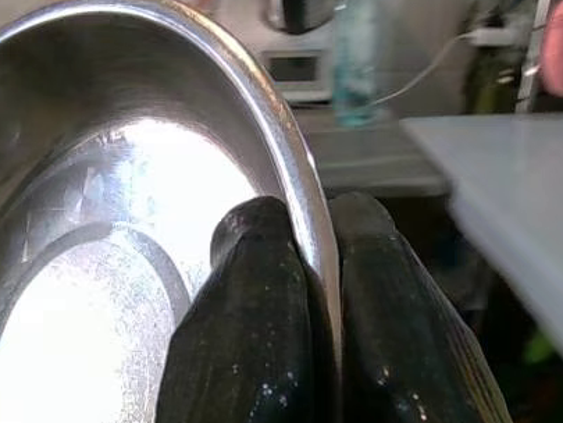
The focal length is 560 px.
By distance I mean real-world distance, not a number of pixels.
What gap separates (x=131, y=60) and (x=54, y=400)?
88mm

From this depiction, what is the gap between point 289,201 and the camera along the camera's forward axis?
79 mm

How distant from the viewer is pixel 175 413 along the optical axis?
5.8 cm

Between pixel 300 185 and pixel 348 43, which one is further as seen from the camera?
pixel 348 43

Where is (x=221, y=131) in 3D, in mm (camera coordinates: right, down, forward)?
(-14, -18, 126)

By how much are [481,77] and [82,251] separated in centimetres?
102.3

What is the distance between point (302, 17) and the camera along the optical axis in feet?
3.08

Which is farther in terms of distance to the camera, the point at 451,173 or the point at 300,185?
the point at 451,173

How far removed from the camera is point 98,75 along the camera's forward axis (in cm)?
13.8

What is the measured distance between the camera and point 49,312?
0.15m

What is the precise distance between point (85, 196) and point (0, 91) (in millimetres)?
36

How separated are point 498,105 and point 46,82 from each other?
3.083 feet

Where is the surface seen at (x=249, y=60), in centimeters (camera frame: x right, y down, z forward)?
(-0.6, -2.6, 9.3)

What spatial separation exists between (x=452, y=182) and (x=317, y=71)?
411 millimetres

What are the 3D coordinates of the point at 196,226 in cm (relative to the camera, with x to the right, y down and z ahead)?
(-2.0, 0.3, 13.2)

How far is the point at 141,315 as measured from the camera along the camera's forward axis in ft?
0.44

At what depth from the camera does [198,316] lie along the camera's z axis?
0.218ft

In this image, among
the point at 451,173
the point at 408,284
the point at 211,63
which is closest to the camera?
the point at 408,284

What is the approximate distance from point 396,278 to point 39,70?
114 millimetres

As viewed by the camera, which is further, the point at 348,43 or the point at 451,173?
the point at 348,43

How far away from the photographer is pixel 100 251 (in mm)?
149

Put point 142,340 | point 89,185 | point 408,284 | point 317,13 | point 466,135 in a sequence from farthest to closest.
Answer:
point 317,13
point 466,135
point 89,185
point 142,340
point 408,284

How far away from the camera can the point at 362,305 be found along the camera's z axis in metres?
0.07
